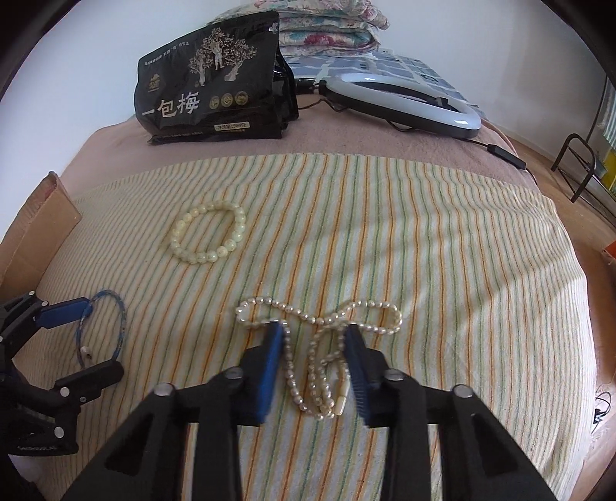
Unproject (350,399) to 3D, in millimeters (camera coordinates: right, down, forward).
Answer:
(20, 64, 102)

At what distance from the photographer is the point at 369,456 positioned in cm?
8.6

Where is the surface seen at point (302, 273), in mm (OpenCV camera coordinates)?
(-4, 3, 138)

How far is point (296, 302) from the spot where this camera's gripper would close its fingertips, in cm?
1.9

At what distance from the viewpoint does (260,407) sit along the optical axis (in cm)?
6.5

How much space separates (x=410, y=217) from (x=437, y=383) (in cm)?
11.2

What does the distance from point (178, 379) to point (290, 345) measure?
6.9 centimetres

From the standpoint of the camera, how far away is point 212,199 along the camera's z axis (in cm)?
17.9

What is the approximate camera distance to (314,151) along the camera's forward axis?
215mm

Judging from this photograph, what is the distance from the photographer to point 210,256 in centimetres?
14.5

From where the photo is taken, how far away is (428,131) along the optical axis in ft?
0.742

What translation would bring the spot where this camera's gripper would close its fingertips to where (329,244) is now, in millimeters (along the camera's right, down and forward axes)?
(12, -51, 18)

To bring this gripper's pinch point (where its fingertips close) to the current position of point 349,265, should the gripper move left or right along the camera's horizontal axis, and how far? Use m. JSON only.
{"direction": "right", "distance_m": 0.023}

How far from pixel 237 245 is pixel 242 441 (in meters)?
0.120

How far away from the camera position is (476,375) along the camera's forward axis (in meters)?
0.100

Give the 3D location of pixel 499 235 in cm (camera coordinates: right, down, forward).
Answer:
(15.6, -2.7, 14.7)

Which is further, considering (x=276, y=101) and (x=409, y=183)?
(x=276, y=101)

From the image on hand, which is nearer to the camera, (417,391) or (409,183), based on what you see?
(417,391)

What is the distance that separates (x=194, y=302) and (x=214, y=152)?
0.180 meters

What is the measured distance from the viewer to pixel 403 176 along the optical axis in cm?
18.4

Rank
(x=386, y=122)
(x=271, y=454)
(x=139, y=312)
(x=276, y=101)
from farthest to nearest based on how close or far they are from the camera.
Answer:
(x=386, y=122), (x=276, y=101), (x=139, y=312), (x=271, y=454)

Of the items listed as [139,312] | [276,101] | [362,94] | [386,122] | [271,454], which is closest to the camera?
[271,454]

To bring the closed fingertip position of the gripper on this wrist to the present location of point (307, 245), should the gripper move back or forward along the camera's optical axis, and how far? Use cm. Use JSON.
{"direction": "forward", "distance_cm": 1.9}

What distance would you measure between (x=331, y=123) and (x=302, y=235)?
184 mm

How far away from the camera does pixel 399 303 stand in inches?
4.98

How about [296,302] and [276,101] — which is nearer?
[296,302]

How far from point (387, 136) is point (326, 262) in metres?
0.188
